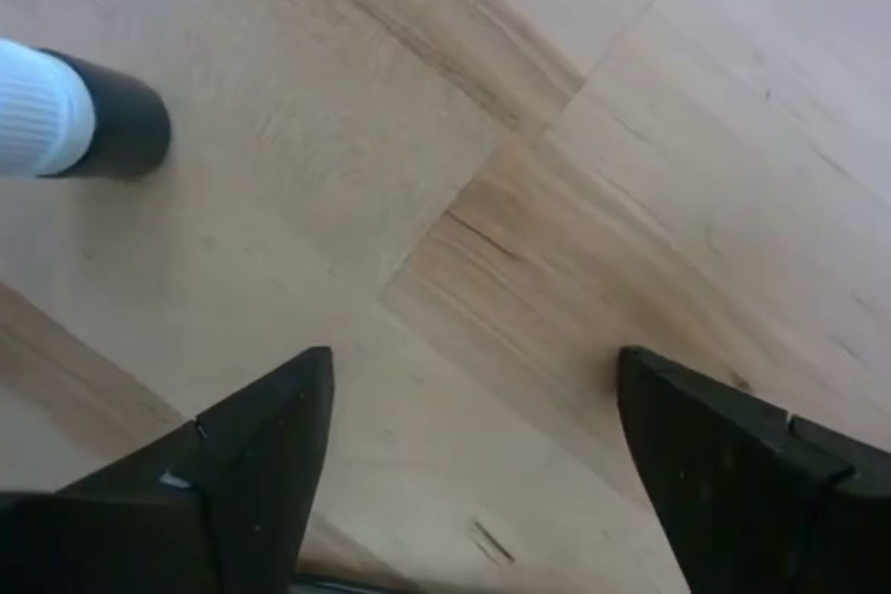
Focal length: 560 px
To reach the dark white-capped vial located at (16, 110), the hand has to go left.
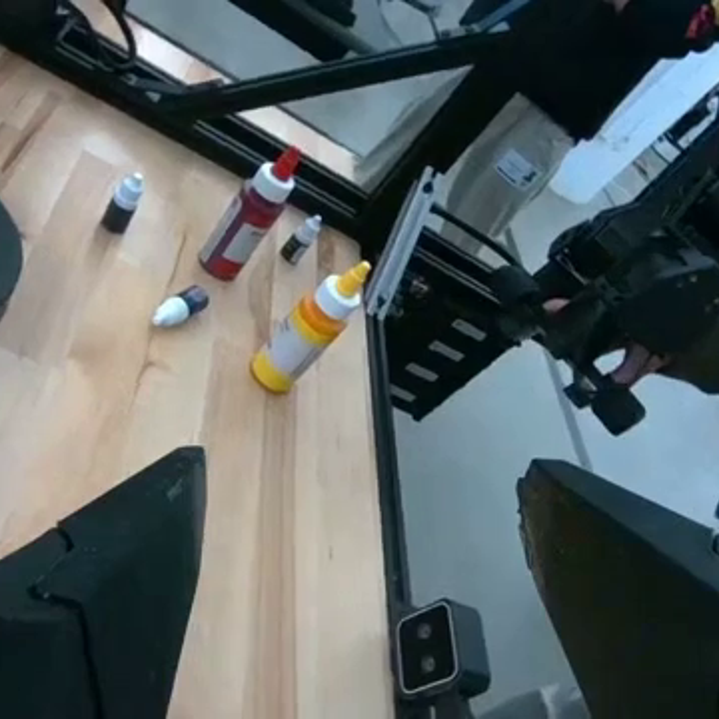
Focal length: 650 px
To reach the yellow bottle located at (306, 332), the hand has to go left.
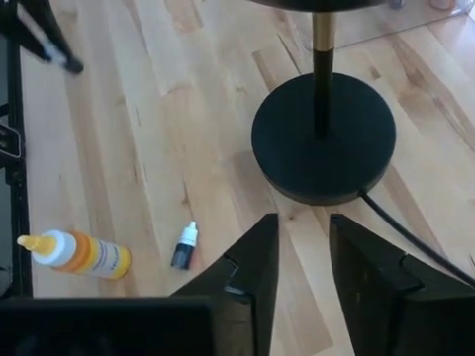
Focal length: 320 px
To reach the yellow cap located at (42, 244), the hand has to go left.
